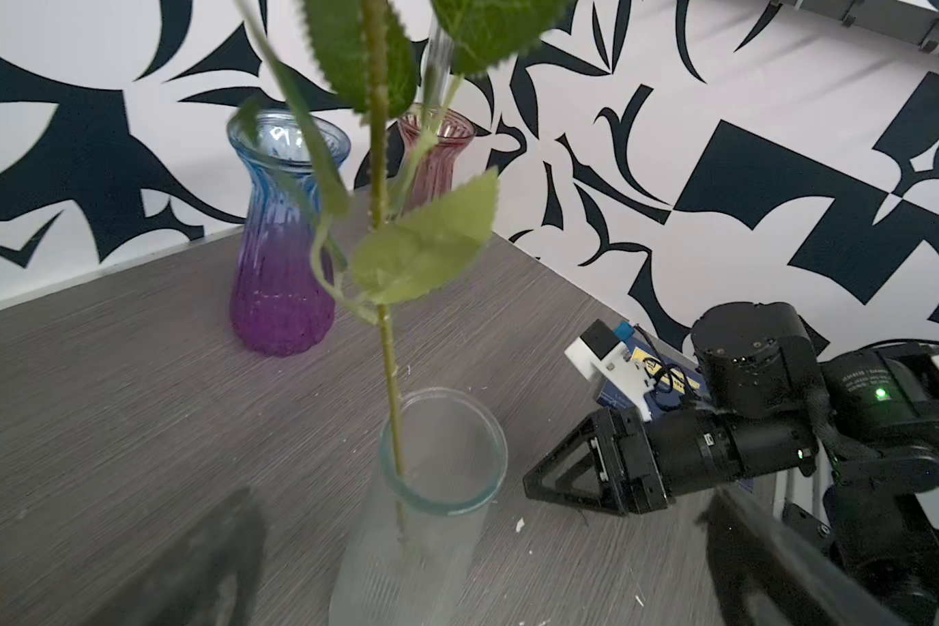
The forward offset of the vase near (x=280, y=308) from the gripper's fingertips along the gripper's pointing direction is 32.8 cm.
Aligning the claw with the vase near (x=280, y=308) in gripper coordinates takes 19.6 cm to the left and 16.2 cm down.
